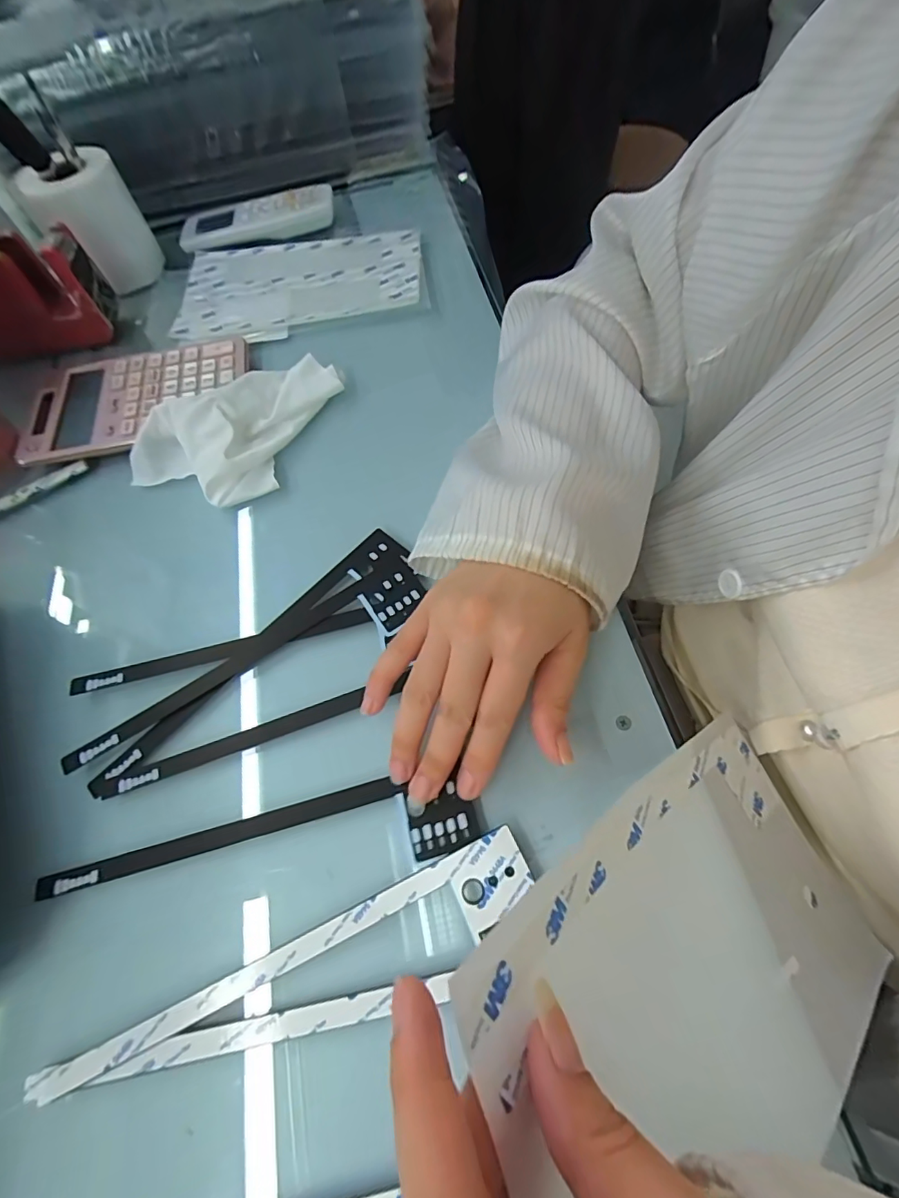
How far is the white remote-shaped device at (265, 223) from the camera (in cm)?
50.9
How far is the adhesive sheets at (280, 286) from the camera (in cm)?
47.2
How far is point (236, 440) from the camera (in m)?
0.363
